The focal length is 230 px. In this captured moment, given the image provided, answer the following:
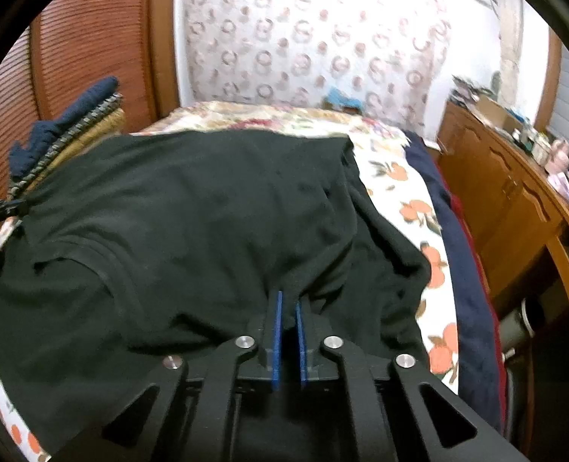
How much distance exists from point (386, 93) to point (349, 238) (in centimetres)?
192.8

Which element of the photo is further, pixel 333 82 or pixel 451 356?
pixel 333 82

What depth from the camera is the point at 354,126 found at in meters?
1.097

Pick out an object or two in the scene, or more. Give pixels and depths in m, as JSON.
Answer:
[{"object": "bed", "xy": [399, 192], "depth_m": 0.233}]

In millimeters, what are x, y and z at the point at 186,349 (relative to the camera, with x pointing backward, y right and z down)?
(-113, -56, 66)

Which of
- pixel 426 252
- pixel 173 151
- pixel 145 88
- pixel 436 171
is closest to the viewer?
pixel 426 252

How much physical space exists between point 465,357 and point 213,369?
1.595ft

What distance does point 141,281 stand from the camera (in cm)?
13.0

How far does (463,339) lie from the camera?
0.336 metres

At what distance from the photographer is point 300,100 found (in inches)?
70.89

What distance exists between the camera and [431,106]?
58.02 inches

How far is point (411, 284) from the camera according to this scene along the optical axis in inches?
5.83

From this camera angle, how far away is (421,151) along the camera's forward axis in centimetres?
96.6

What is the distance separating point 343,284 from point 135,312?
0.132 metres

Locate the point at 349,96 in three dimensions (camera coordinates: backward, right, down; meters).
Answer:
(-1.660, 0.521, -1.109)

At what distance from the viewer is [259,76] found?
67.77 inches

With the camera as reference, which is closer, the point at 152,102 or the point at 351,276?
the point at 351,276

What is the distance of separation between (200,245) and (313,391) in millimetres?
118
